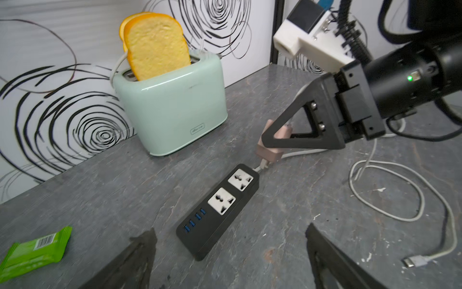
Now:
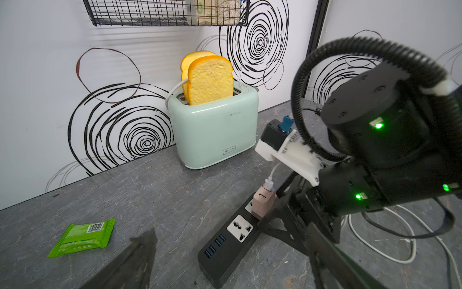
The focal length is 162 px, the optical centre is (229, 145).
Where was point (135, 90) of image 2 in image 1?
[72, 73]
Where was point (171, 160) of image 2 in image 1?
[135, 151]
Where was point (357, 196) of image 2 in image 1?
moved
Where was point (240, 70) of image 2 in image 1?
[202, 37]
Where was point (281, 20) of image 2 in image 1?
out of view
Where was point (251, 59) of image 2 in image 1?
[213, 23]
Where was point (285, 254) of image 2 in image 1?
[263, 226]
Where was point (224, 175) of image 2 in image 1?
[196, 157]
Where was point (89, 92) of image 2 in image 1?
[5, 81]
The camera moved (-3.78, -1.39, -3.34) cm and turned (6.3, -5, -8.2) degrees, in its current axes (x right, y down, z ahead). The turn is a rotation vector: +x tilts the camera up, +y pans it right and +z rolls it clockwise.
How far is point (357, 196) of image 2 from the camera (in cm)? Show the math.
Same point in image 1: it moved, so can't triangulate
Estimated depth ~ 16.6 cm
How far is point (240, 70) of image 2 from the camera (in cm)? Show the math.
Same point in image 1: (202, 37)
Lens distortion: small, but non-square pixels can throw off triangulation
Estimated depth ~ 59.1 cm
